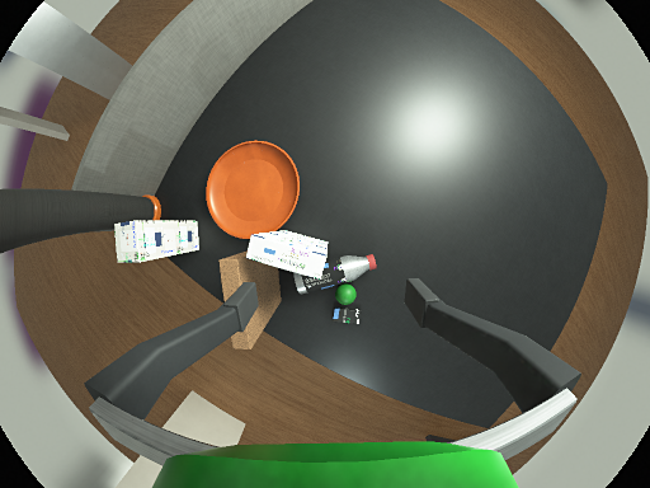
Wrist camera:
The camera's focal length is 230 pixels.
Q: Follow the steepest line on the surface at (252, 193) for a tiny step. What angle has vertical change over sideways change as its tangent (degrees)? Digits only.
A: 0
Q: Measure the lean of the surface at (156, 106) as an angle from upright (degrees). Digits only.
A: 0
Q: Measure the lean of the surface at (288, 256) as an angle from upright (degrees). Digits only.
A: 90
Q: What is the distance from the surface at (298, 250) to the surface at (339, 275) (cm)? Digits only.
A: 18.6
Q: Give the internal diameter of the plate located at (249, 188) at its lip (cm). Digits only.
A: 20.2
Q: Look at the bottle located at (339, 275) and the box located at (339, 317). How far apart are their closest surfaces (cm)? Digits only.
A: 5.6
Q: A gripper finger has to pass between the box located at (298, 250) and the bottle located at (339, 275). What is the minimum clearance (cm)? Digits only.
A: 0.9
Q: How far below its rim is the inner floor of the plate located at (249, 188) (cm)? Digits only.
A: 1.9
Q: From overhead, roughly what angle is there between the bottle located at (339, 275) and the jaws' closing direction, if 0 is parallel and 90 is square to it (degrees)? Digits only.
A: 14
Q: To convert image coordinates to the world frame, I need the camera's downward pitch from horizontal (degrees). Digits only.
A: 85
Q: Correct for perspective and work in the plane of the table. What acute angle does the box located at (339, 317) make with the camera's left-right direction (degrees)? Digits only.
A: 8
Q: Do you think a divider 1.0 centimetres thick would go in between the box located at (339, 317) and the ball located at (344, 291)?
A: yep
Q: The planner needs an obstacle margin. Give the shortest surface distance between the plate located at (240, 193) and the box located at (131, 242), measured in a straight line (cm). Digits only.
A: 4.9
